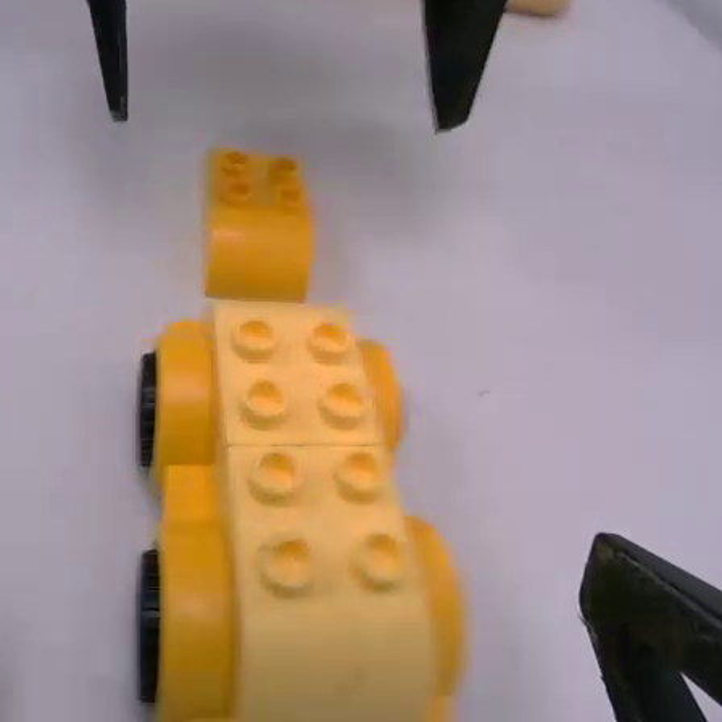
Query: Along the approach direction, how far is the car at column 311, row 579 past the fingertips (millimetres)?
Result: 5
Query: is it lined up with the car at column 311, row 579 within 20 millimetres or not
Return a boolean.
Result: true
